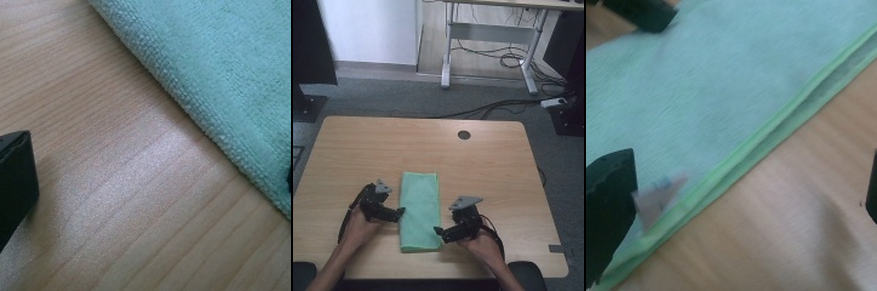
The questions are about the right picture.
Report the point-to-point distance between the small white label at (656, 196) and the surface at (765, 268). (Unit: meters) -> 0.054
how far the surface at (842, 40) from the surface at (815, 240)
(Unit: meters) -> 0.117
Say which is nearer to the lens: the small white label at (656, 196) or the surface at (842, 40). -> small white label at (656, 196)
